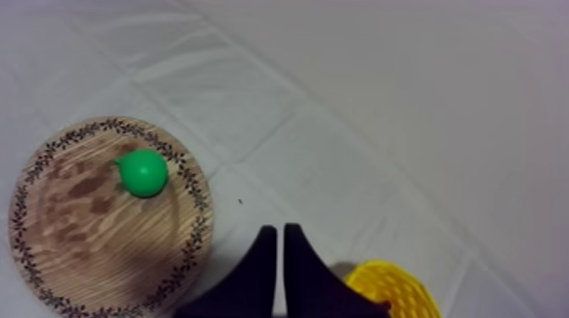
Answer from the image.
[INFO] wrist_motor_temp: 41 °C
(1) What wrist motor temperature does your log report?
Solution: The log reports a wrist motor temperature of 41 °C.
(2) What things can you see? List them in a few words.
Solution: Round wooden board, green rounded object, yellow basket, white cloth, gripper fingers
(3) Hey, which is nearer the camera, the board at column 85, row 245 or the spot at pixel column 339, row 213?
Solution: The board at column 85, row 245.
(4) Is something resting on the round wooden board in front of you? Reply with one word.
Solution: Yes
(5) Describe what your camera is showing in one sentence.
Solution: A green rounded object sits on a round wooden board with a patterned rim, on a pale covered surface, with part of a yellow basket and dark gripper fingers at the bottom edge.
